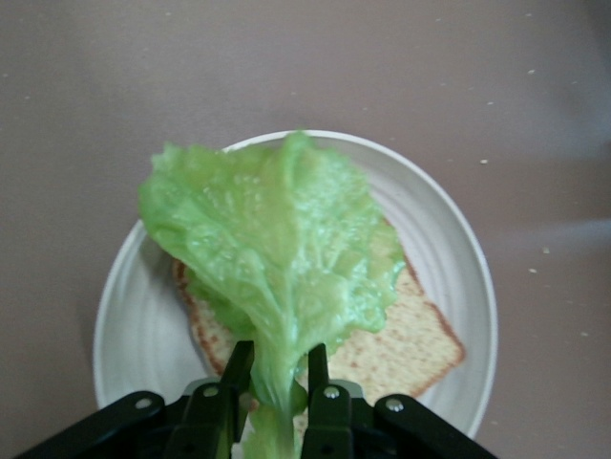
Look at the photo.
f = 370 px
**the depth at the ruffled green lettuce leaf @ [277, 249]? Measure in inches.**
5.4 inches

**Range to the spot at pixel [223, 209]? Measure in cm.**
13.8 centimeters

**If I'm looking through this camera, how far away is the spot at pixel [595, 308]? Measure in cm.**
27.0 centimeters

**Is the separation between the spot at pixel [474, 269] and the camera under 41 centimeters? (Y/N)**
Y

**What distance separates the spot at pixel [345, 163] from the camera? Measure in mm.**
160 millimeters

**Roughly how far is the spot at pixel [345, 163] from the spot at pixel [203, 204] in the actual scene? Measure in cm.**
6.2 centimeters

